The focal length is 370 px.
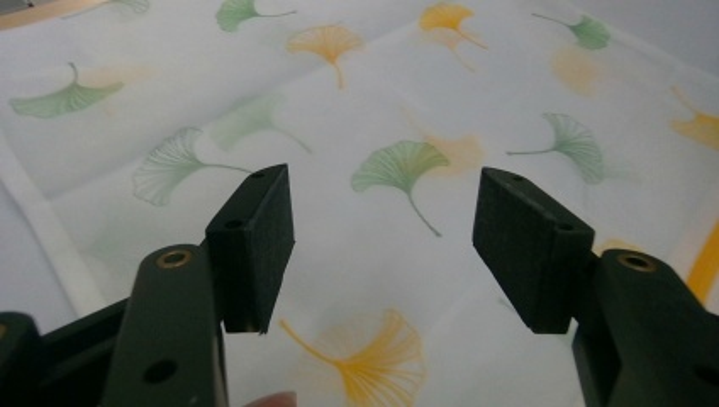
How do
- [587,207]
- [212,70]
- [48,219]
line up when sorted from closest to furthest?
1. [48,219]
2. [587,207]
3. [212,70]

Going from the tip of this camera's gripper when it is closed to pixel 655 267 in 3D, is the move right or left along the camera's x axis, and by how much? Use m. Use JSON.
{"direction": "right", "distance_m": 0.054}

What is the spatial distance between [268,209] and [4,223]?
0.552ft

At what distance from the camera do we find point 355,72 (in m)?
0.25

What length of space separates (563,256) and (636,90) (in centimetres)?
24.8

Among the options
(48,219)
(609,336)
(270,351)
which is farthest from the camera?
(48,219)

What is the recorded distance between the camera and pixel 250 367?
0.14m

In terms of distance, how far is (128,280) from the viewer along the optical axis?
6.34 inches

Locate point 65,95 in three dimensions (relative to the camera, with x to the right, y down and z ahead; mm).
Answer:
(-178, -65, 221)

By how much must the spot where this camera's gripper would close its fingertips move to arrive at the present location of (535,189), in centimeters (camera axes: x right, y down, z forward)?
(4.1, 0.1, -1.2)

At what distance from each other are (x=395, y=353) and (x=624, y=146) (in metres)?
0.19

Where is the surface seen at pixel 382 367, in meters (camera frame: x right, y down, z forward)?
(0.009, 0.066, 0.148)

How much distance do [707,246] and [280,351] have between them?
220 millimetres

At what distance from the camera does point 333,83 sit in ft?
0.79

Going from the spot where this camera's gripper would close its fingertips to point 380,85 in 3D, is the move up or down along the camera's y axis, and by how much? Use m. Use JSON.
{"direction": "up", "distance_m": 0.074}

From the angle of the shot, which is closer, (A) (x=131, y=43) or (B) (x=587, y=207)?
(B) (x=587, y=207)

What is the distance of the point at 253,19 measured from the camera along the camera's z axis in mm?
278

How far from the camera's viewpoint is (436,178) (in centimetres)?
20.3

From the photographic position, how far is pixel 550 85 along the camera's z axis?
25.5 cm

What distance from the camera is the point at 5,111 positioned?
211 mm

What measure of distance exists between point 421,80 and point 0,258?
0.804 feet

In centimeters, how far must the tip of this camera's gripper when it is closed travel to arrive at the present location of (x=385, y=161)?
10.2

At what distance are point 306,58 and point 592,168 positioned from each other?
0.641 feet

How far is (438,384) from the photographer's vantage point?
0.15m

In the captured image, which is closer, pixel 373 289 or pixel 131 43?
pixel 373 289

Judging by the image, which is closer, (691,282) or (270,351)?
(270,351)

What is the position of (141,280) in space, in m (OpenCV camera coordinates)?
(-0.040, 0.014, 0.068)
